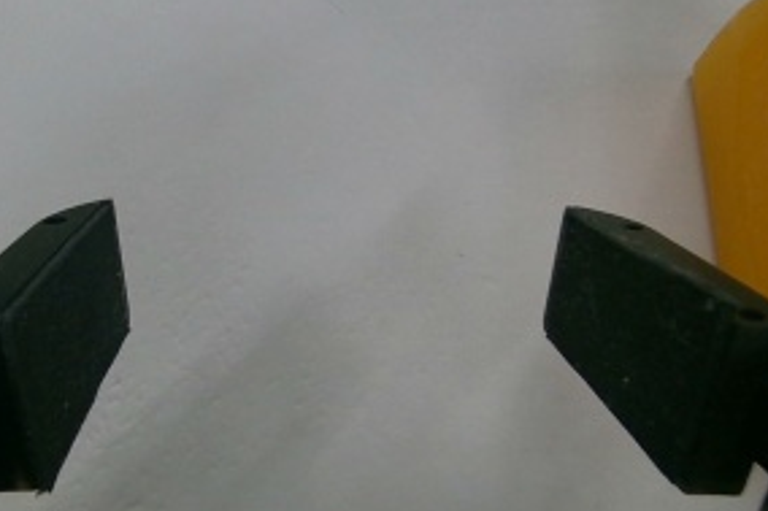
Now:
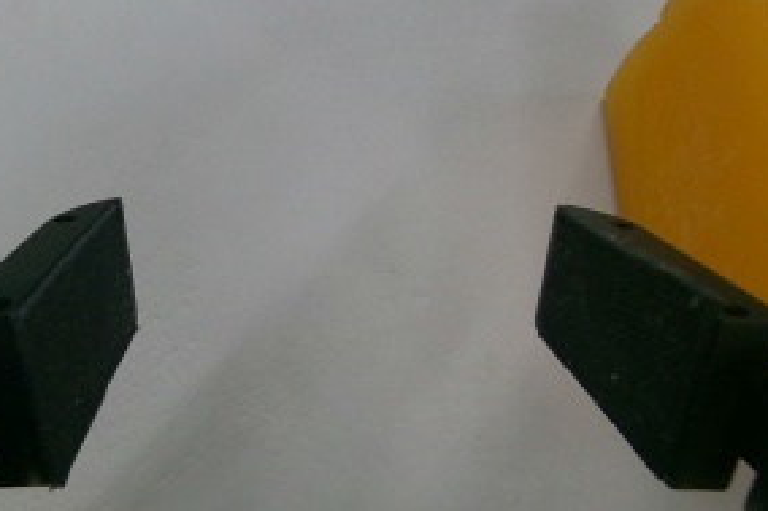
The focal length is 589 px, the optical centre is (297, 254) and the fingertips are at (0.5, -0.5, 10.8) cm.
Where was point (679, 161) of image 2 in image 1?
out of view
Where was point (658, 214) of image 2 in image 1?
[764, 200]
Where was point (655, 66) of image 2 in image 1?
[765, 34]
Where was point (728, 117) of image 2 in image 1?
out of view
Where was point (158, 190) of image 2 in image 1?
[187, 177]
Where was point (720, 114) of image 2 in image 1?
out of view
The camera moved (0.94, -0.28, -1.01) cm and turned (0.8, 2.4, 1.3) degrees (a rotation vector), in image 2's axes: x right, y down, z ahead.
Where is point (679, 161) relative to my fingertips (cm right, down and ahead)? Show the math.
Same point in image 1: out of view, so can't triangulate
Depth by eye: about 13.9 cm
Right of the camera = (x - centre x) * depth / focal length = (679 - 297) * 13.9 / 589 = 9.0 cm
Down from the camera = (y - centre y) * depth / focal length = (161 - 254) * 13.9 / 589 = -2.2 cm
From the fingertips = (right, down, depth) - fingertips = (9.0, -2.2, 13.9) - (0.5, -0.5, 10.8) = (8.5, -1.7, 3.1) cm
Between the fingers? no
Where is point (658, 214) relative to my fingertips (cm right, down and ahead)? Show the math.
Same point in image 1: (764, 200)
Lens distortion: small
Without the rotation = (764, 200) rotated by (-0.8, -2.4, -1.3) degrees = (723, 200)
Disparity in x = 723 - 658 = 65 px
Pixels from centre = 723 - 297 = 426 px
Depth = (focal length * move right - pixels from centre * move ahead) / disparity = (589 * 0.94 - 426 * (-1.01)) / 65 = (553.66 - (-430.26)) / 65 = 983.92 / 65 = 15.1 cm
Right of the camera = (x - centre x) * depth / focal length = (658 - 297) * 15.1 / 589 = 9.3 cm
Down from the camera = (y - centre y) * depth / focal length = (214 - 254) * 15.1 / 589 = -1.0 cm
From the fingertips = (right, down, depth) - fingertips = (9.3, -1.0, 15.1) - (0.5, -0.5, 10.8) = (8.8, -0.5, 4.3) cm
Between the fingers? no
